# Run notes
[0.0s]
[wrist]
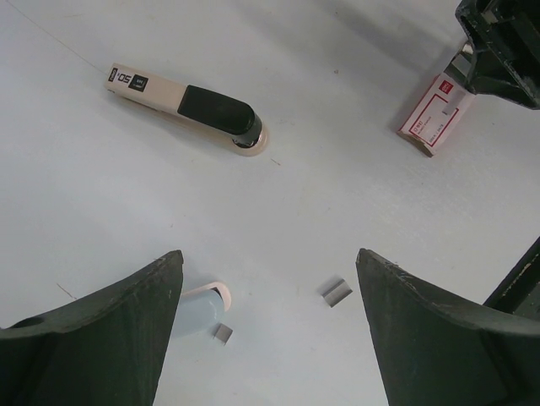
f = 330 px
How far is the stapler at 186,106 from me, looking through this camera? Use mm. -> 259
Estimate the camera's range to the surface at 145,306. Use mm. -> 105
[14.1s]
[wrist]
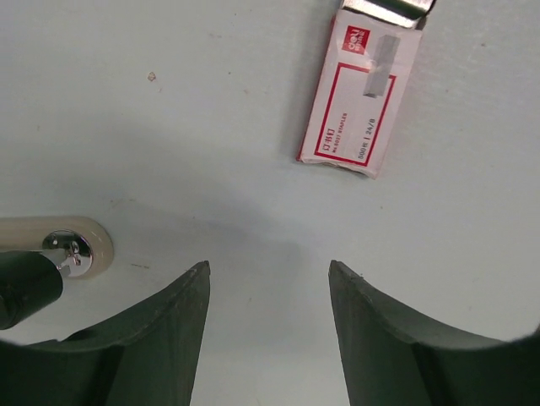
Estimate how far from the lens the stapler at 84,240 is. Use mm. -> 175
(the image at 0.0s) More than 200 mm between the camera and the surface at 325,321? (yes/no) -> Yes.
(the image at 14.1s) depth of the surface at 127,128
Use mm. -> 164
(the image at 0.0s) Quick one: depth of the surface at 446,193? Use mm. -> 299
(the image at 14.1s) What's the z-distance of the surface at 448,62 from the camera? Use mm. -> 149
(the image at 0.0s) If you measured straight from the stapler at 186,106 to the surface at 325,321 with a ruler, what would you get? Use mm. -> 222
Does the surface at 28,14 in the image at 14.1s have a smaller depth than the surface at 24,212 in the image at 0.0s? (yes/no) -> Yes.
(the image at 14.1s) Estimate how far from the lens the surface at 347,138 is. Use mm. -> 151
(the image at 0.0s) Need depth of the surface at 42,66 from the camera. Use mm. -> 311
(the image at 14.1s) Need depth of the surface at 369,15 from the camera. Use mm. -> 136
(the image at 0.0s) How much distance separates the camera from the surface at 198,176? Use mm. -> 305
